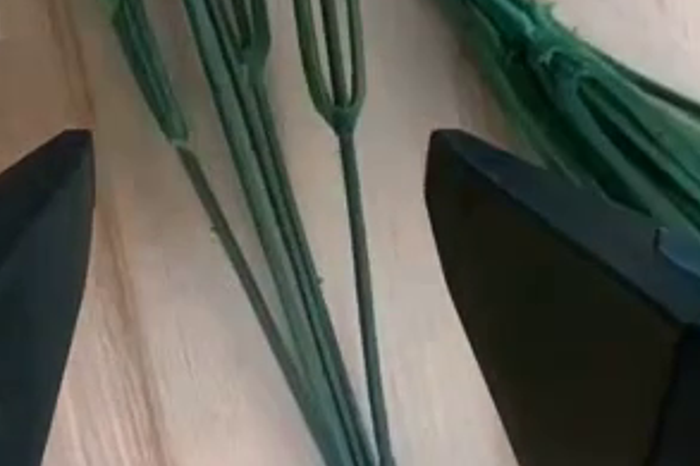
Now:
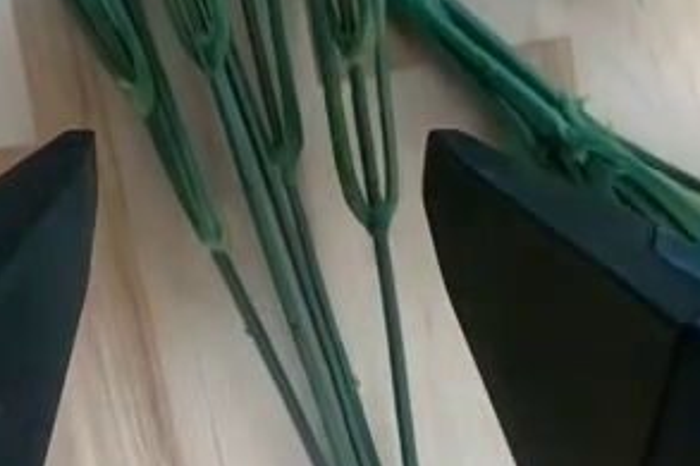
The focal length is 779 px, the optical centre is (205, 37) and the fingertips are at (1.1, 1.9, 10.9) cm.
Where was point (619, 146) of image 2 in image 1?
[586, 50]
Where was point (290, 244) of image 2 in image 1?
[257, 147]
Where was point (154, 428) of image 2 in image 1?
[120, 323]
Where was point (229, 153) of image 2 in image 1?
[196, 50]
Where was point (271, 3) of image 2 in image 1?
out of view
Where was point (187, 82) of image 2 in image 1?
out of view
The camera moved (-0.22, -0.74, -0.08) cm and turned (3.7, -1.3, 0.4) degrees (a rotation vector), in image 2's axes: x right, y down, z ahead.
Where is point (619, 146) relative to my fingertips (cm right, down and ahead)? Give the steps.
In image 1: (586, 50)
Lens distortion: small
With the camera's turn undone = (586, 50) rotated by (-3.7, 1.3, -0.4) degrees = (610, 98)
Shift in y = 98 − 146 = -48 px
Pixels from centre = 98 − 37 = 61 px
Depth = (focal length × move down − pixels from centre × move ahead) / shift = (779 × (-0.74) − 61 × (-0.08)) / (-48) = (-576.46 − (-4.88)) / (-48) = -571.58 / (-48) = 11.9 cm
Right of the camera = (x − centre x) × depth / focal length = (619 − 205) × 11.9 / 779 = 6.3 cm
Down from the camera = (y − centre y) × depth / focal length = (146 − 37) × 11.9 / 779 = 1.7 cm
Offset = (right, down, depth) − fingertips = (6.3, 1.7, 11.9) − (1.1, 1.9, 10.9) = (5.2, -0.2, 1.0) cm
Between the fingers? no
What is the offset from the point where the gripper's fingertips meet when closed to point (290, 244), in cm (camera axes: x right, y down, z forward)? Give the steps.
In image 1: (257, 147)
Lens distortion: small
With the camera's turn undone = (257, 147) rotated by (-3.7, 1.3, -0.4) degrees = (276, 199)
Shift in y = 199 − 244 = -45 px
Pixels from centre = 199 − 37 = 162 px
Depth = (focal length × move down − pixels from centre × move ahead) / shift = (779 × (-0.74) − 162 × (-0.08)) / (-45) = (-576.46 − (-12.96)) / (-45) = -563.5 / (-45) = 12.5 cm
Right of the camera = (x − centre x) × depth / focal length = (290 − 205) × 12.5 / 779 = 1.4 cm
Down from the camera = (y − centre y) × depth / focal length = (244 − 37) × 12.5 / 779 = 3.3 cm
Offset = (right, down, depth) − fingertips = (1.4, 3.3, 12.5) − (1.1, 1.9, 10.9) = (0.3, 1.4, 1.6) cm
Between the fingers? no
